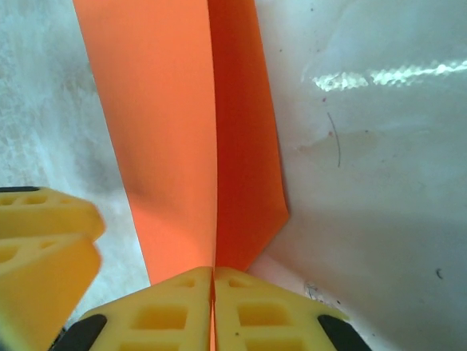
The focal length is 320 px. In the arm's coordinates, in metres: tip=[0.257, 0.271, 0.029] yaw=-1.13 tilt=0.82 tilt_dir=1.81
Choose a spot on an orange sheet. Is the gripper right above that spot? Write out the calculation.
Orange sheet: pixel (172, 34)
Spot straight below the gripper: (241, 263)
Error right in the image ~ -0.028 m
Error up in the image ~ 0.071 m
Image right, in the arm's axes = (cos(yaw), sin(yaw)) = (cos(-1.13), sin(-1.13)) = (0.427, -0.904)
Image up, in the arm's axes = (-sin(yaw), cos(yaw)) = (0.904, 0.427)
Move = error right * image right + error up * image up = -0.028 * (0.427, -0.904) + 0.071 * (0.904, 0.427) = (0.052, 0.056) m
Target = tip + move = (0.257, 0.271) + (0.052, 0.056) = (0.309, 0.327) m
Length of the move = sqrt(0.052**2 + 0.056**2) = 0.076 m
Lined up (within 0.02 m)? 0.076 >= 0.02, so no
